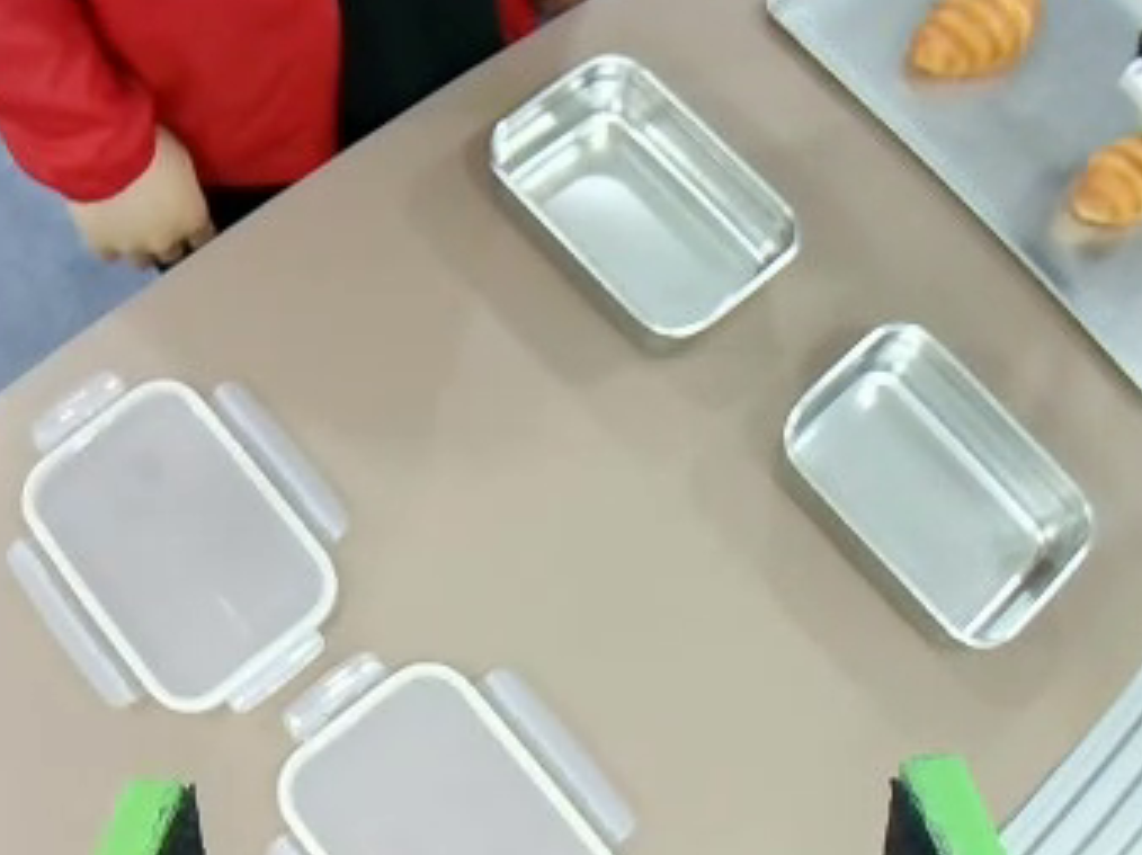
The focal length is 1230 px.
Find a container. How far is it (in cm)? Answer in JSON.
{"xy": [633, 190], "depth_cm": 79.8}
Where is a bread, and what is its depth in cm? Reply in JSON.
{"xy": [978, 28], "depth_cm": 82.5}
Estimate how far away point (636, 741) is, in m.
0.689
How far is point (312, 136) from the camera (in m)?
0.817
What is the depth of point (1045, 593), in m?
0.680
